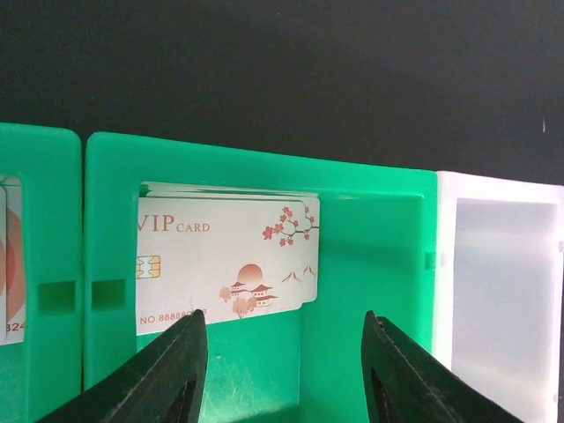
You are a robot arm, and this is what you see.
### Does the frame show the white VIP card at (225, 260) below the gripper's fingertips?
no

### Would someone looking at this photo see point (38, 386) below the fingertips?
yes

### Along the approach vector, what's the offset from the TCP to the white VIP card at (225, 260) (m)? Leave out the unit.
0.06

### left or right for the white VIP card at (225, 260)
left

